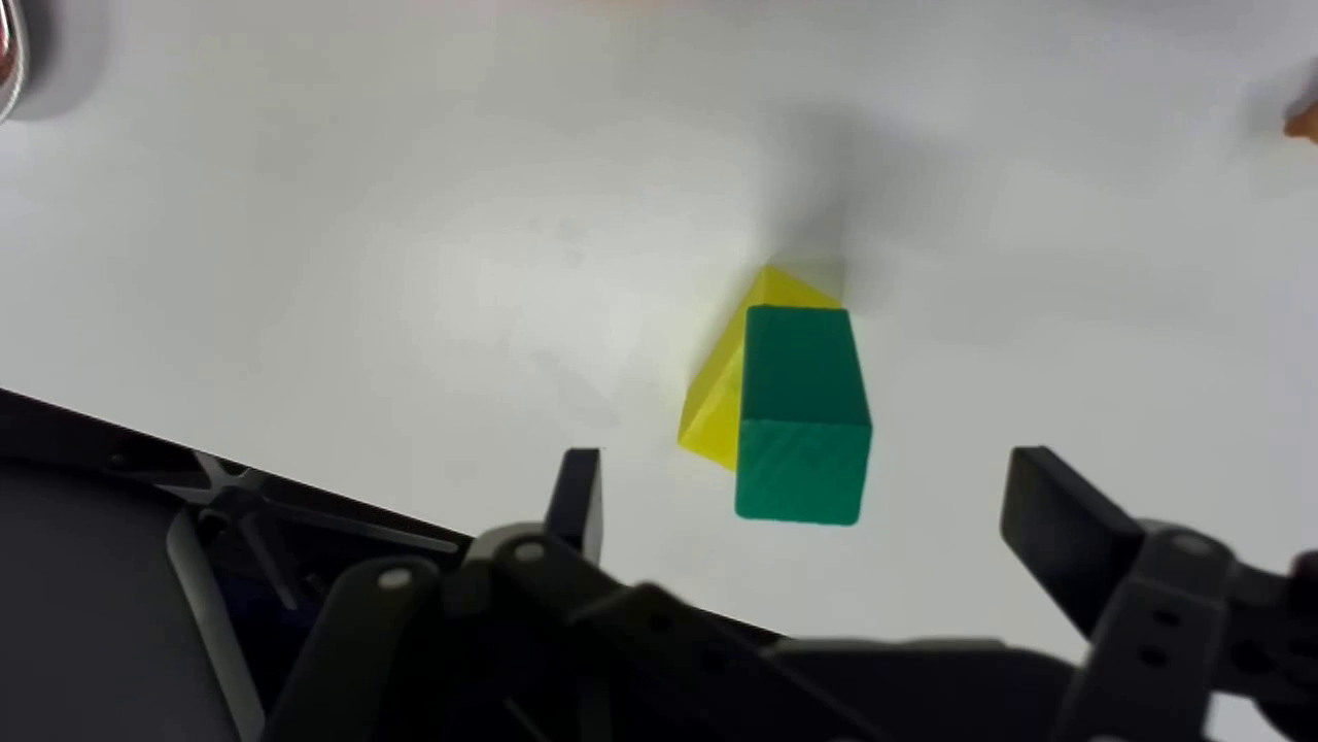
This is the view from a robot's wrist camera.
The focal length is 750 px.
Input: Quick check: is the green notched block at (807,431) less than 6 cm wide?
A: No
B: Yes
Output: B
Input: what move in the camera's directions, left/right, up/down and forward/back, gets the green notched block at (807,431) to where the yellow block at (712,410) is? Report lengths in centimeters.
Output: Left 1.7 cm; up 0.1 cm; forward 7.1 cm.
